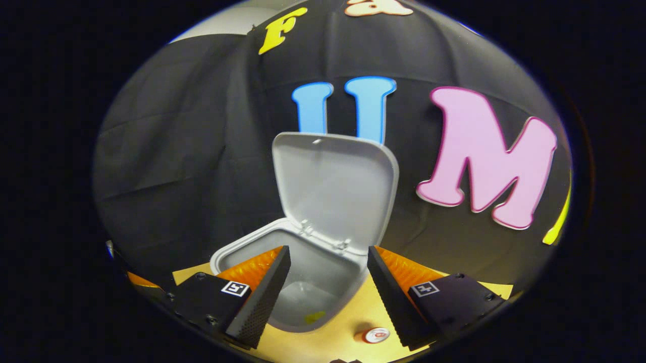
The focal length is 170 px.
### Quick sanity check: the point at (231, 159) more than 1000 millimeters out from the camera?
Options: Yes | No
No

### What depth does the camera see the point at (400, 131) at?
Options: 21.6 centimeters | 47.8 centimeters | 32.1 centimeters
32.1 centimeters

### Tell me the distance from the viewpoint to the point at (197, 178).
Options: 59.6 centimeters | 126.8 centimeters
59.6 centimeters

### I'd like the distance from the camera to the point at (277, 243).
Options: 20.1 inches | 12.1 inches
12.1 inches

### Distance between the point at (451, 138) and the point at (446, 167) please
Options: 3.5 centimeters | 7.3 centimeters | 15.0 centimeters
7.3 centimeters

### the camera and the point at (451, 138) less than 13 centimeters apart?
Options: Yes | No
No

